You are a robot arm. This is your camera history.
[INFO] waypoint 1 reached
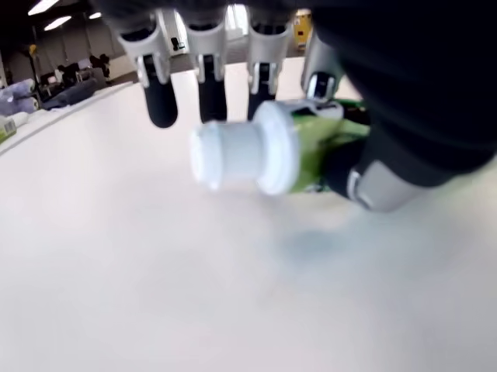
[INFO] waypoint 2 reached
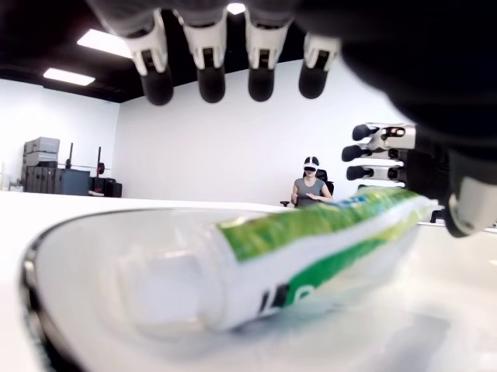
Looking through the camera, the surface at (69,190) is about 384.0 cm away.
